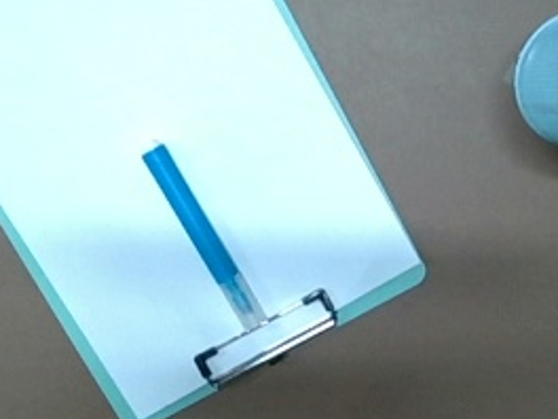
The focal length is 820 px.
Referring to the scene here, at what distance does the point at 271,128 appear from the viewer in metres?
0.509

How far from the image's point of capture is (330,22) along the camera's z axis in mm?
504

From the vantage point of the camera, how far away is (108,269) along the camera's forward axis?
51.9 cm

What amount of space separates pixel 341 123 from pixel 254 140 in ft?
0.178

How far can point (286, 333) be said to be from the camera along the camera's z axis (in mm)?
518

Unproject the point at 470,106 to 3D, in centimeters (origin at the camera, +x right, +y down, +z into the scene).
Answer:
(11.7, -6.2, 50.9)

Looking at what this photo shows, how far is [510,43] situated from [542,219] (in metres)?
0.110

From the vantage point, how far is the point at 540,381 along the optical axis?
52.7cm

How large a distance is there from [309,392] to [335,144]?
161 millimetres

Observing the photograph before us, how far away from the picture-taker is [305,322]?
0.517 m

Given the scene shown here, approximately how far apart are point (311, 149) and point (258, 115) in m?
0.038

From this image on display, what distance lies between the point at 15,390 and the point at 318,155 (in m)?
0.251

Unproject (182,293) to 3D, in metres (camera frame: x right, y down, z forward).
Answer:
(-0.062, 0.054, 0.520)

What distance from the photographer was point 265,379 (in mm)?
529

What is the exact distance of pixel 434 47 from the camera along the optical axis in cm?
50.6

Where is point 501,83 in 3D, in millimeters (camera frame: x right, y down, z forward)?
(136, -76, 507)

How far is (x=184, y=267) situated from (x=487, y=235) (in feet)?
0.630

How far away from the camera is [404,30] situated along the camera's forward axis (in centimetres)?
50.5
